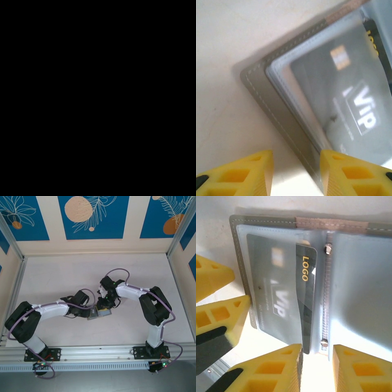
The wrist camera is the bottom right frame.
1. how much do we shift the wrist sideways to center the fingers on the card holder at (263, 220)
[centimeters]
3.9 cm to the left
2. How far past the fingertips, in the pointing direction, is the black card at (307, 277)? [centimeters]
2.3 cm
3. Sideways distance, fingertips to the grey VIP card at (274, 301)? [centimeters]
3.4 cm to the left
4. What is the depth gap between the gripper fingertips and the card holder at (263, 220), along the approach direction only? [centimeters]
5.4 cm
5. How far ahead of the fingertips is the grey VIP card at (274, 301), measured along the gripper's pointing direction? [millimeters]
39 mm
